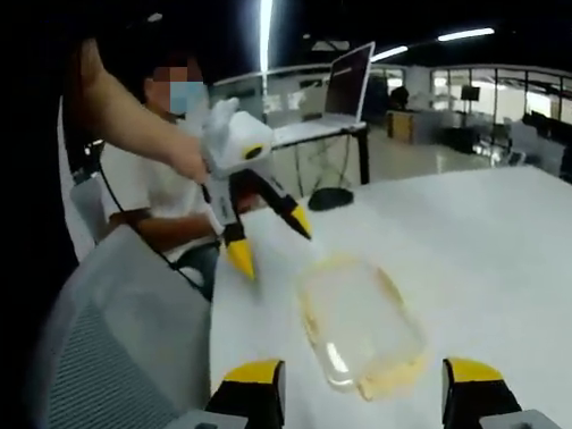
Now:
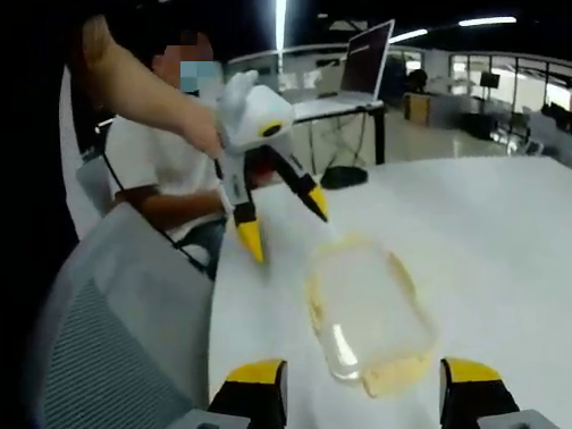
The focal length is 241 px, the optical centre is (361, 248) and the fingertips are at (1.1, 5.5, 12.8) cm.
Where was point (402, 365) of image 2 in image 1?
[395, 370]
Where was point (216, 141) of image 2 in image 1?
[202, 167]
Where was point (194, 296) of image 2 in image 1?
[192, 316]
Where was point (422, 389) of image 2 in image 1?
[416, 392]
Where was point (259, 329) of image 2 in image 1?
[255, 343]
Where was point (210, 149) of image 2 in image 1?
[197, 175]
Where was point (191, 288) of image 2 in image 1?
[189, 309]
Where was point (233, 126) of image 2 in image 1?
[218, 150]
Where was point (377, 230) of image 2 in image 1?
[363, 249]
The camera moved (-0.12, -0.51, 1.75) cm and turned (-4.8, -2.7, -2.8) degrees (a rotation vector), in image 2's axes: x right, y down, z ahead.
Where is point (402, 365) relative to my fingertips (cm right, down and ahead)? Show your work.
In image 1: (395, 370)
Lens distortion: too large to triangulate
Estimated depth ~ 19.5 cm
Right of the camera ~ 3.6 cm
Down from the camera ~ 10.5 cm
Offset = (right, down, depth) - fingertips = (3.6, 10.5, 19.5) - (1.1, 5.5, 12.8) = (2.5, 5.0, 6.7) cm
Between the fingers? no
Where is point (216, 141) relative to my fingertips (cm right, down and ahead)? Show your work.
In image 1: (202, 167)
Lens distortion: too large to triangulate
Estimated depth ~ 21.6 cm
Right of the camera ~ -16.5 cm
Down from the camera ~ -12.1 cm
Offset = (right, down, depth) - fingertips = (-16.5, -12.1, 21.6) - (1.1, 5.5, 12.8) = (-17.6, -17.6, 8.8) cm
Between the fingers? no
